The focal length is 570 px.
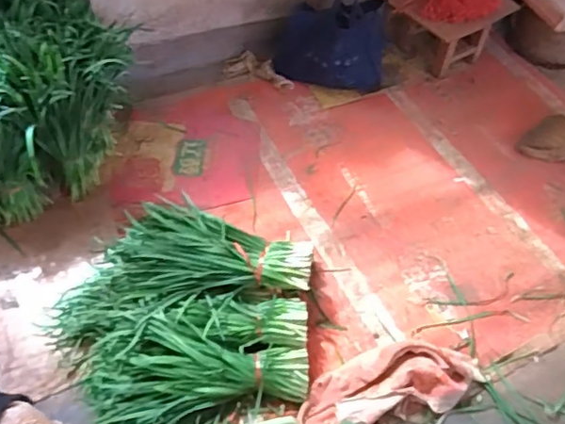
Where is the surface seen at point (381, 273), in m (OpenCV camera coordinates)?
(0.256, 0.157, 1.461)

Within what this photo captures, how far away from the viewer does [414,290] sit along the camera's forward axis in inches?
56.38

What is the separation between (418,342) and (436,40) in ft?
3.546

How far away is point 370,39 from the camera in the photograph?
6.009 ft

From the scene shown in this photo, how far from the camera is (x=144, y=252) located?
1310 millimetres

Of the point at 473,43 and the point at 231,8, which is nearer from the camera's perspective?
the point at 231,8

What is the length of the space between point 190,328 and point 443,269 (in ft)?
2.191

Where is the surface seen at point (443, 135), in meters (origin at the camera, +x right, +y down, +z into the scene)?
(0.524, -0.249, 1.801)

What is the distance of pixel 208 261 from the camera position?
1318 mm

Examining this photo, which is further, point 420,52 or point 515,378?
point 420,52

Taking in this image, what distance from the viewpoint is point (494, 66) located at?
205.4cm

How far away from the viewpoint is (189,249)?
1334 mm

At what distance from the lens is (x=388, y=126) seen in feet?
5.945

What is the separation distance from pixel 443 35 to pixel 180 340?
1.337 metres

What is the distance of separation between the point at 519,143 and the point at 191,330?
47.08 inches

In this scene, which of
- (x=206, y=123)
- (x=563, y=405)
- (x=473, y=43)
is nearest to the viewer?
(x=563, y=405)

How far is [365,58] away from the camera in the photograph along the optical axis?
72.78 inches

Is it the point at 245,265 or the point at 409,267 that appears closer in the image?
the point at 245,265

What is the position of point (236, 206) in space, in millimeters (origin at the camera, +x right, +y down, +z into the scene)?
(-127, -16, 1597)

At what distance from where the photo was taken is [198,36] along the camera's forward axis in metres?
1.784

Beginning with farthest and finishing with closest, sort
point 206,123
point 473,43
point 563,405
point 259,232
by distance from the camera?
point 473,43, point 206,123, point 259,232, point 563,405

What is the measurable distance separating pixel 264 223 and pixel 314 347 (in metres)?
0.374

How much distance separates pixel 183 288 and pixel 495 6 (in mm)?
1381
